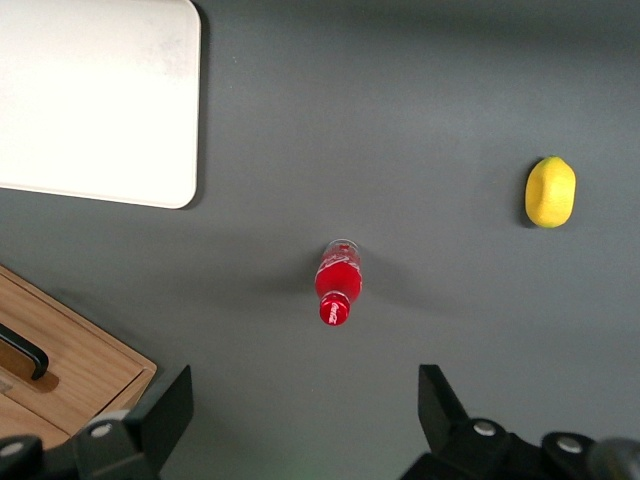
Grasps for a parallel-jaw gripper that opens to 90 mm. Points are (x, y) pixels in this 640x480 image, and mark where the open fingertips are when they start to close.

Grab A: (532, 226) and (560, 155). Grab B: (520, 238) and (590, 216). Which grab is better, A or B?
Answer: A

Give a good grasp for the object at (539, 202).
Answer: [[519, 180], [575, 206]]

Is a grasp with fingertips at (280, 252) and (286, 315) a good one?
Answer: No

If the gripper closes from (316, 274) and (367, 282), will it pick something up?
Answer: No

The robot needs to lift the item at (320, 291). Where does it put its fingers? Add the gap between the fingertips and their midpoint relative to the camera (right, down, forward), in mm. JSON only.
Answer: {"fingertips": [[304, 290], [367, 297]], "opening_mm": 62, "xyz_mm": [11, 53, 379]}

